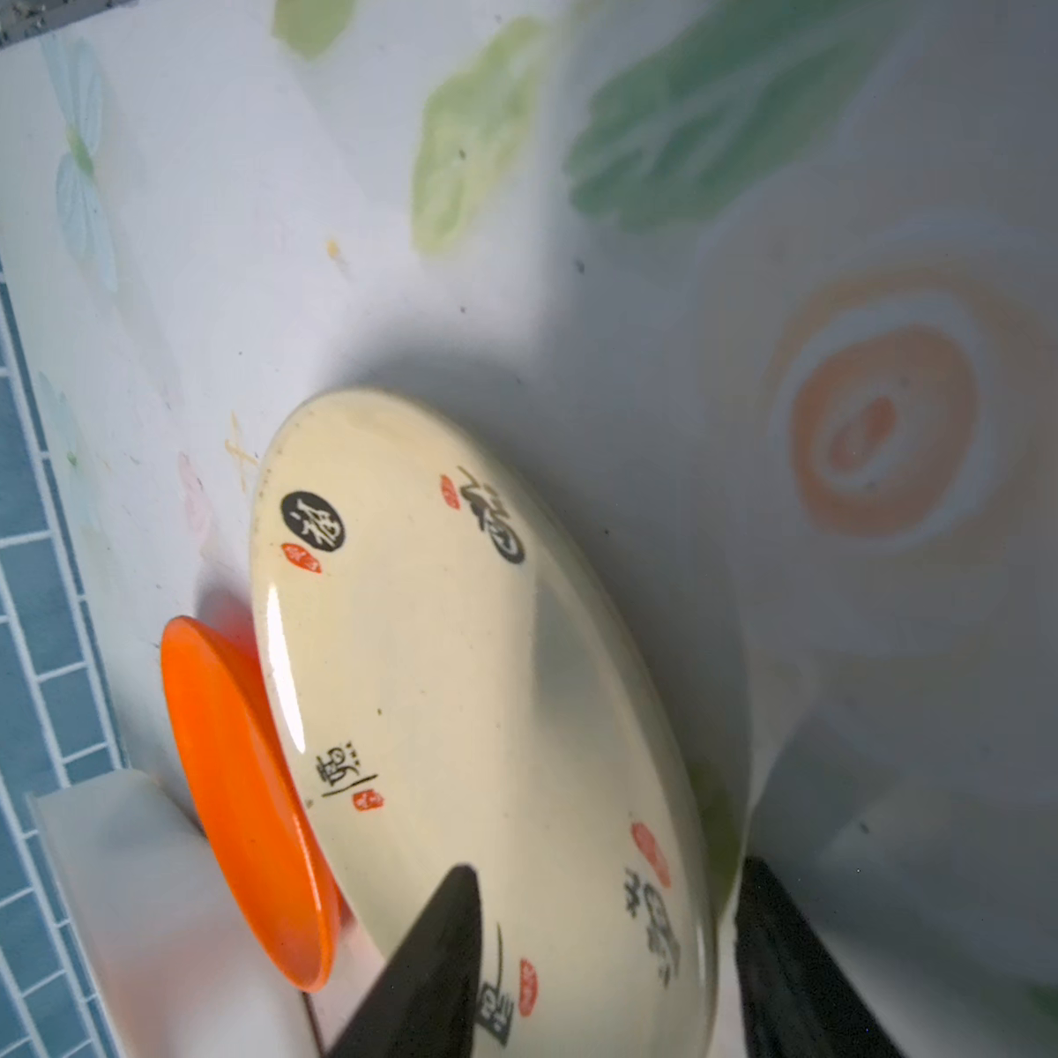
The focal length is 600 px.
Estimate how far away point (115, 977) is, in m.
0.269
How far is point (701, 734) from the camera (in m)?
0.097
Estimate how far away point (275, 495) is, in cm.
14.9
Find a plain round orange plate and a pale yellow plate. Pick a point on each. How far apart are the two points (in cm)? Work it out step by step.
Plain round orange plate: pixel (270, 857), depth ≈ 28.0 cm
Pale yellow plate: pixel (475, 733), depth ≈ 13.5 cm
Difference in the image plane ≈ 15.9 cm
Depth difference = 28.0 − 13.5 = 14.5 cm
Straight-line distance = √(difference in the image plane² + depth difference²) = √(15.9² + 14.5²) = 21.5 cm
